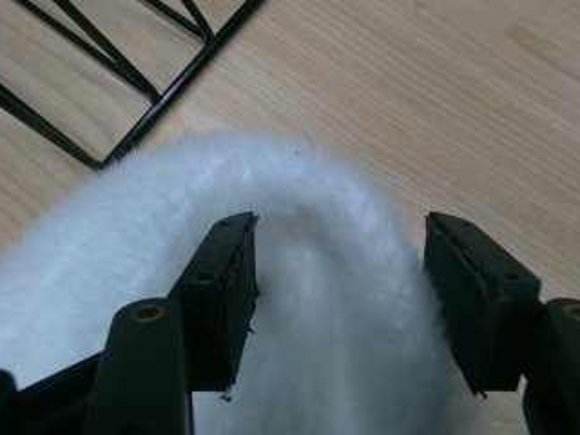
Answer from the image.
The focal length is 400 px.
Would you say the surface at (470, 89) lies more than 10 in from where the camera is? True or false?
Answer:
False
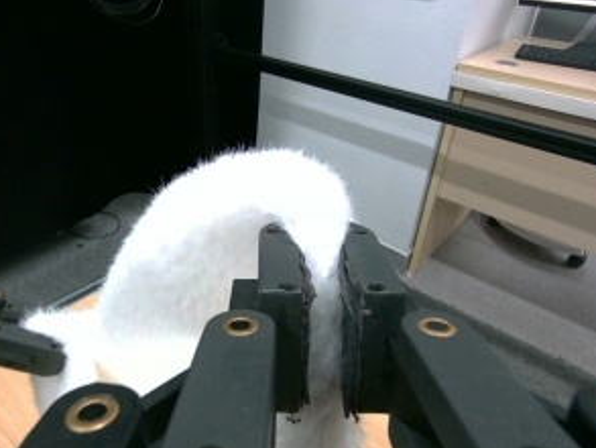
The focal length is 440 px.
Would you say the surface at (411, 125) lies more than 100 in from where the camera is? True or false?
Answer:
False
